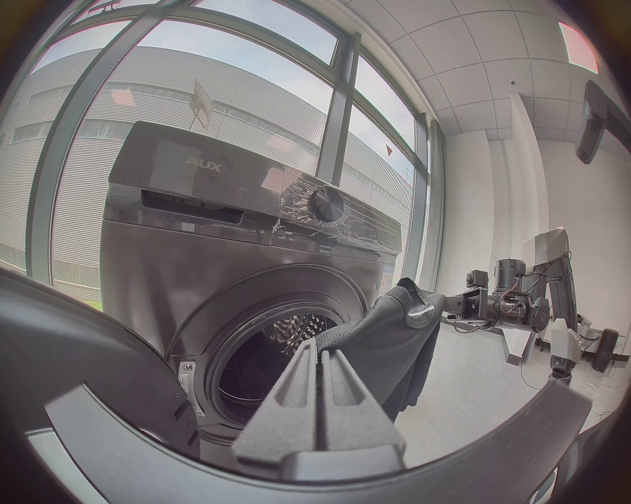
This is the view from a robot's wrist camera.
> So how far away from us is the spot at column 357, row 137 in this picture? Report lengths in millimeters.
about 1242 mm
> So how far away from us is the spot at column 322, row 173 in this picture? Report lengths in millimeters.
about 990 mm
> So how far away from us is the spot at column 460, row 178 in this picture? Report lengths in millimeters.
about 1848 mm
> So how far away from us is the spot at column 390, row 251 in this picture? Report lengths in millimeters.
about 405 mm
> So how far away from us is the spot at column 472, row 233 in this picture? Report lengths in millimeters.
about 1712 mm
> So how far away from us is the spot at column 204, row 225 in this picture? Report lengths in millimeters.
about 173 mm
